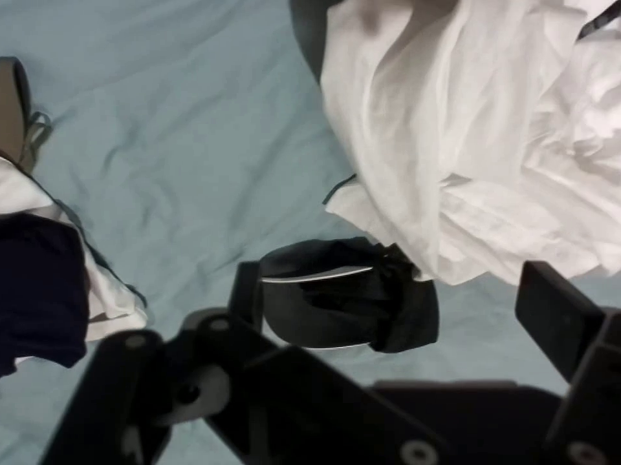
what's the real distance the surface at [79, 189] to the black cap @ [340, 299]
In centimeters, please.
31.0
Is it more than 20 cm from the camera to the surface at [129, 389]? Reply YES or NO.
NO
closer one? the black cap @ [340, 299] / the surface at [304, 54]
surface at [304, 54]
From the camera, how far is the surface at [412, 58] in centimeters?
29.3
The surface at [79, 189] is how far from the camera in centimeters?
46.4
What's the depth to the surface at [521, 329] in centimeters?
69.1
